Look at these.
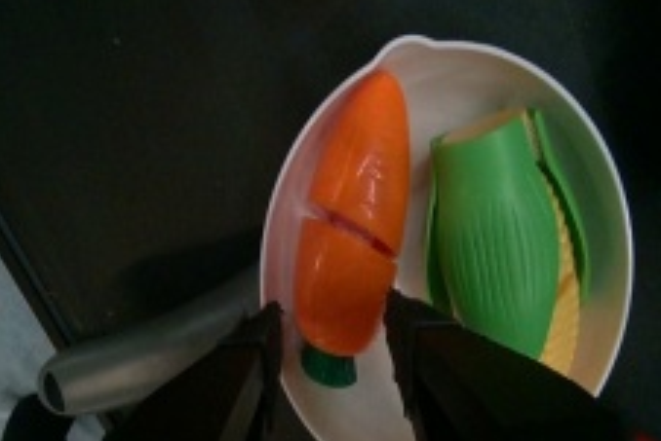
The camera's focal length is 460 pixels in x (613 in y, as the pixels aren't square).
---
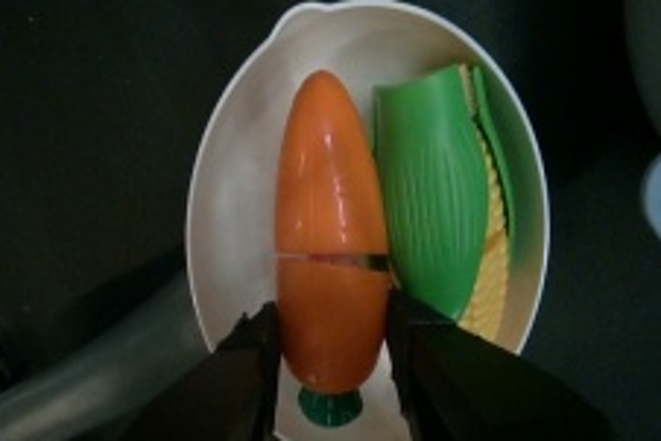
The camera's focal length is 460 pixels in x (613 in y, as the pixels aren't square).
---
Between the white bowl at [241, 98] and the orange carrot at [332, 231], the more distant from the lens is the white bowl.
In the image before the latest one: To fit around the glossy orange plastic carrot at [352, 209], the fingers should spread 1.2in.
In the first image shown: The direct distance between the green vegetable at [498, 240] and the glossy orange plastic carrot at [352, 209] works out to 1.8in.
